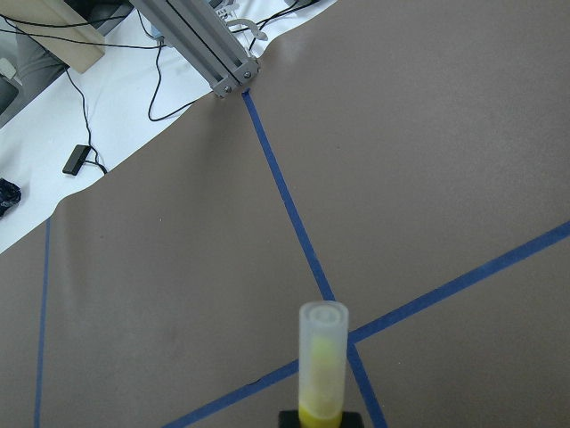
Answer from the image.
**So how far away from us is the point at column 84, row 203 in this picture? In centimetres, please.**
Approx. 64.7 cm.

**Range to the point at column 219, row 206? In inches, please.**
Approx. 19.4 in.

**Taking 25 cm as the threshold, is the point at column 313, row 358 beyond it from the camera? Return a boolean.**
False

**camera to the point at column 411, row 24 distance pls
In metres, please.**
Approx. 0.458 m.

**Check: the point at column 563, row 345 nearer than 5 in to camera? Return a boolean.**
False

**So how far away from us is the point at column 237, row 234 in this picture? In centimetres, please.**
Approx. 46.0 cm.

